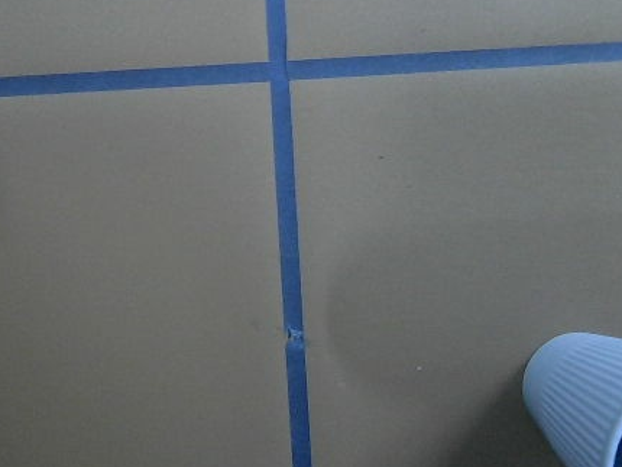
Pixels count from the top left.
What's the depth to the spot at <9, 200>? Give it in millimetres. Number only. 330
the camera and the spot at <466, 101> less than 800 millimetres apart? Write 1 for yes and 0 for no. 1
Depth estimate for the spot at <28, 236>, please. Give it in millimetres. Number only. 332
